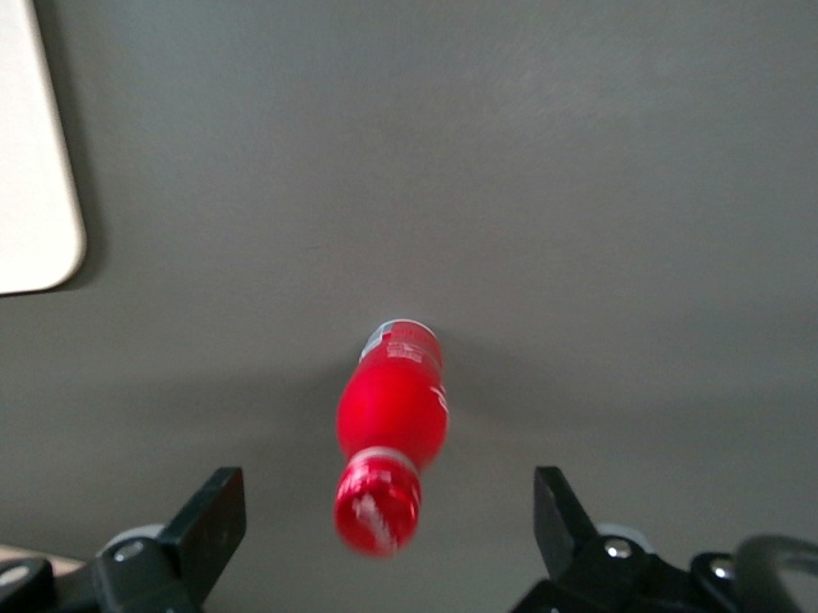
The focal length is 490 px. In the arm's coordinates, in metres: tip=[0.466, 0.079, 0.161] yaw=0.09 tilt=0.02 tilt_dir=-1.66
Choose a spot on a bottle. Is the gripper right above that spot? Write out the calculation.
Bottle: pixel (393, 414)
Going straight down, the gripper lands at: (383, 476)
Offset right in the picture ≈ 0.002 m
Offset up in the picture ≈ 0.008 m
Picture right, in the arm's axes = (cos(yaw), sin(yaw)) = (cos(0.09), sin(0.09)) = (0.996, 0.090)
Picture up, in the arm's axes = (-sin(yaw), cos(yaw)) = (-0.090, 0.996)
Move = offset right * picture right + offset up * picture up = 0.002 * (0.996, 0.090) + 0.008 * (-0.090, 0.996) = (0.001, 0.008) m
Target = tip + move = (0.466, 0.079) + (0.001, 0.008) = (0.467, 0.087) m
Length of the move = sqrt(0.001^2 + 0.008^2) = 0.008 m
Lined up (within 0.02 m)? 0.008 < 0.02, so yes
